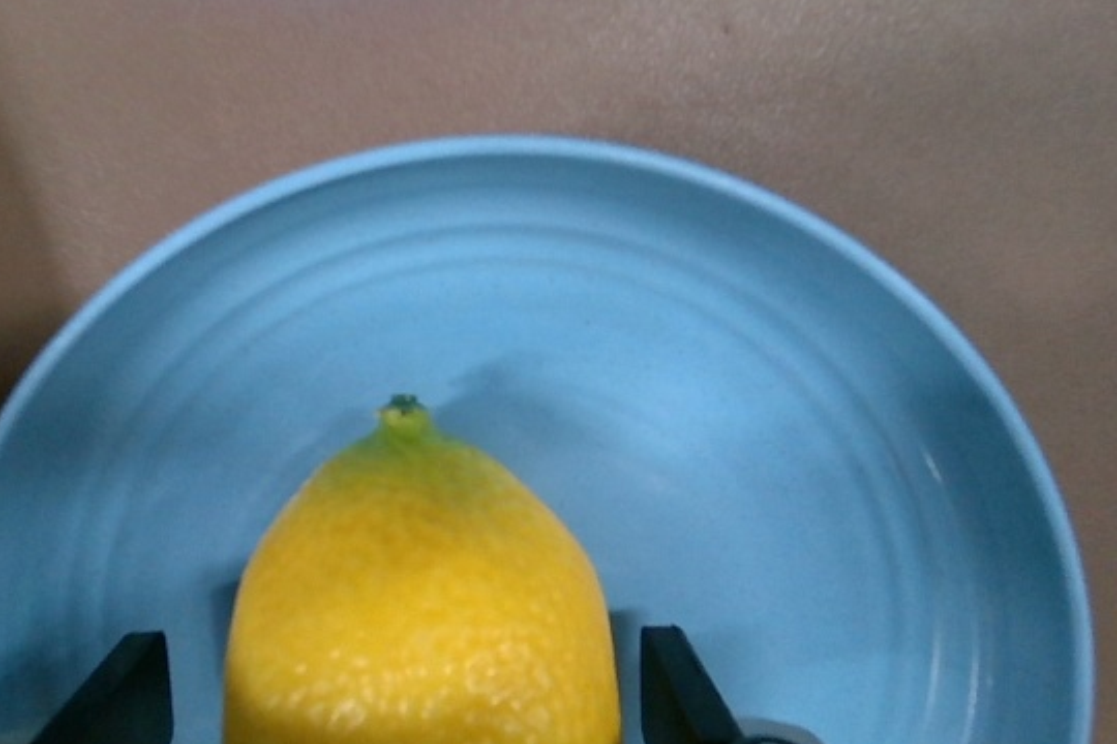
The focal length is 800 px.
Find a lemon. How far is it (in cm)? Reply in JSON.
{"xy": [425, 645], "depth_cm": 10.0}
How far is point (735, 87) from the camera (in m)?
0.143
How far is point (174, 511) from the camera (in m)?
0.142
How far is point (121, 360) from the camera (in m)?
0.132
